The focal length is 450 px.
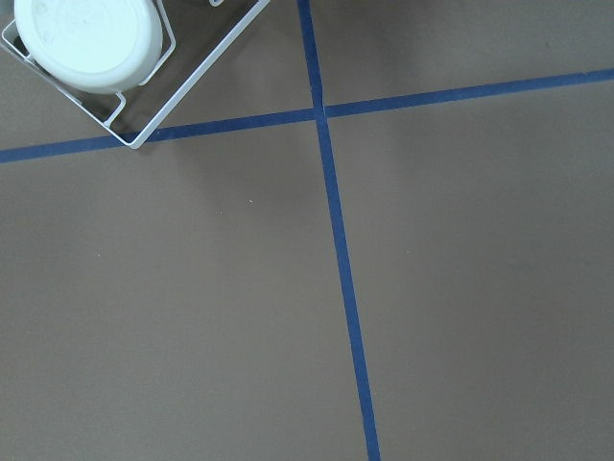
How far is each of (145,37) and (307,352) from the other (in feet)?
0.85

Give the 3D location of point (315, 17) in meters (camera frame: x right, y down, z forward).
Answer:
(0.006, -0.178, 0.370)

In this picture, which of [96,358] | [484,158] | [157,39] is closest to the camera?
[157,39]

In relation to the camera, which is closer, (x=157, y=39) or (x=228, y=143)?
(x=157, y=39)

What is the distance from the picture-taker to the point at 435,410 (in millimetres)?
376

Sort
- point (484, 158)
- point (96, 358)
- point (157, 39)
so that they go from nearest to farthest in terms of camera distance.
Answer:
point (157, 39)
point (96, 358)
point (484, 158)

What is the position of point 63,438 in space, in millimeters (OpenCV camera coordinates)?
(-194, 163, 354)

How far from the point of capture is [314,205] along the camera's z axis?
1.211ft

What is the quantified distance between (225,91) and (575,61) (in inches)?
11.88

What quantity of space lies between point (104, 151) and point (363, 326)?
0.831 ft

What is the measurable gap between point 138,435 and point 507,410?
0.31m

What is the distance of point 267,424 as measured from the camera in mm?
365

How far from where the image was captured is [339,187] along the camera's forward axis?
37.1 cm

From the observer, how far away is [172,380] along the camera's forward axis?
0.36 metres

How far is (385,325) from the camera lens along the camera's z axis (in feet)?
1.22

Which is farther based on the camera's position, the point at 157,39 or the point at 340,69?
the point at 340,69

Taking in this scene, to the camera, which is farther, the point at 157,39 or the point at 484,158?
the point at 484,158

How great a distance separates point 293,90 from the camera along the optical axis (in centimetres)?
36.8

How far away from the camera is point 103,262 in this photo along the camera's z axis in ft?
1.17

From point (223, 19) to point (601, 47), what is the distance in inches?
12.85

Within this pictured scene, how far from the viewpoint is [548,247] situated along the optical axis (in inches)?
15.08

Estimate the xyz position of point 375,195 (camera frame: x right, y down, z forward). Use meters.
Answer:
(0.057, -0.031, 0.373)

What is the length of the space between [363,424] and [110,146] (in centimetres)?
30.6
